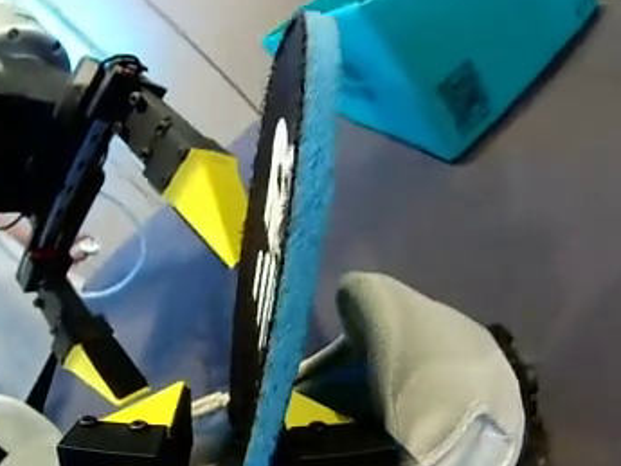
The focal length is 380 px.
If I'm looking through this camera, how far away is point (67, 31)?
117.4 cm
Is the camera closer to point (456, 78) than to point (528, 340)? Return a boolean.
false
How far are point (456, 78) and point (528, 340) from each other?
19.2 cm
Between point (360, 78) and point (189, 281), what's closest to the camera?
point (360, 78)
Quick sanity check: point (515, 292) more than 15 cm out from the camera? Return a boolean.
true
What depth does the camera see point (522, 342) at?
16.3 cm
